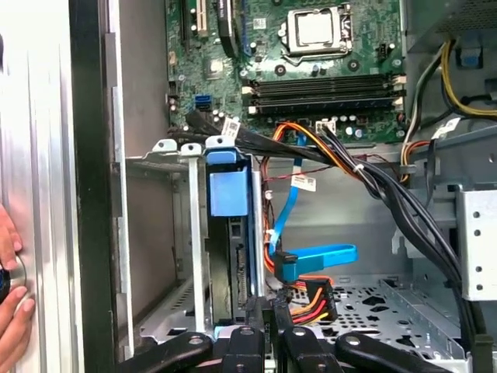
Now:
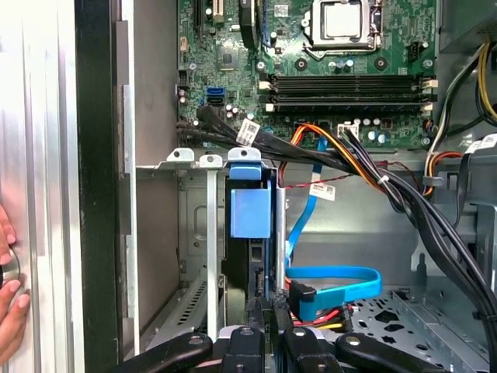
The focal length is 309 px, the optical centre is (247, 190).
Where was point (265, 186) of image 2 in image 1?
[241, 170]
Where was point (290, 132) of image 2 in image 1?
[273, 132]
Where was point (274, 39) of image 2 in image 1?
[254, 48]
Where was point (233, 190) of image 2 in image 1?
[211, 174]
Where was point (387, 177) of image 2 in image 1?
[361, 165]
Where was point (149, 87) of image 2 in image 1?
[140, 95]
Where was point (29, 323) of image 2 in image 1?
[34, 327]
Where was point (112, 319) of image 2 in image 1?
[107, 294]
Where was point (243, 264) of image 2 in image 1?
[225, 244]
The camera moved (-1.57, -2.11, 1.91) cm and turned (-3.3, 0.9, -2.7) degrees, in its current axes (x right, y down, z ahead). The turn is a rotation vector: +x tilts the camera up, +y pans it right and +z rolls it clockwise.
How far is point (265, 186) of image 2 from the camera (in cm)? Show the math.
Same point in image 1: (241, 170)
Lens distortion: small
Without the rotation = (241, 170) rotated by (3.3, -0.9, 2.7) degrees = (237, 152)
Disparity in y = 152 - 186 = -34 px
Pixels from centre = 152 - 190 = -38 px
Depth = (focal length × move down - pixels from centre × move ahead) / disparity = (309 × (-2.11) - (-38) × 1.91) / (-34) = (-651.99 - (-72.58)) / (-34) = -579.41 / (-34) = 17.0 cm
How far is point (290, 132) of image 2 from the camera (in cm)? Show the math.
Same point in image 1: (273, 132)
Lens distortion: small
Without the rotation = (273, 132) rotated by (3.3, -0.9, 2.7) degrees = (272, 115)
Disparity in x = 272 - 290 = -18 px
Pixels from centre = 272 - 247 = 25 px
Depth = (focal length × move right - pixels from centre × move ahead) / disparity = (309 × (-1.57) - 25 × 1.91) / (-18) = (-485.13 - 47.75) / (-18) = -532.88 / (-18) = 29.6 cm
